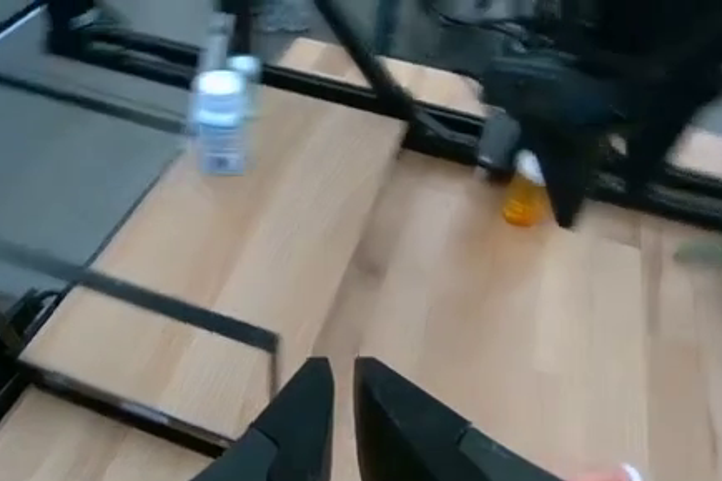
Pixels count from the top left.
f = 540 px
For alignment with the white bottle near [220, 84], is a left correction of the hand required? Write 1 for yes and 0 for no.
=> 1
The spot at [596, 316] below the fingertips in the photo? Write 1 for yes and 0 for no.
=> 0.
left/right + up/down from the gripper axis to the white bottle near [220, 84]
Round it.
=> To line the gripper up with the white bottle near [220, 84] in its own frame, it should move 7 cm left and 6 cm up.
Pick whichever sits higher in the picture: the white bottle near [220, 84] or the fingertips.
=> In the picture, the white bottle near [220, 84] appears higher than the fingertips.
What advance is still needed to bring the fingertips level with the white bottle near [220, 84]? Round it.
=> Ignoring sideways offset, the white bottle near [220, 84] is ahead of the fingertips along the gripper's axis by 41 cm.
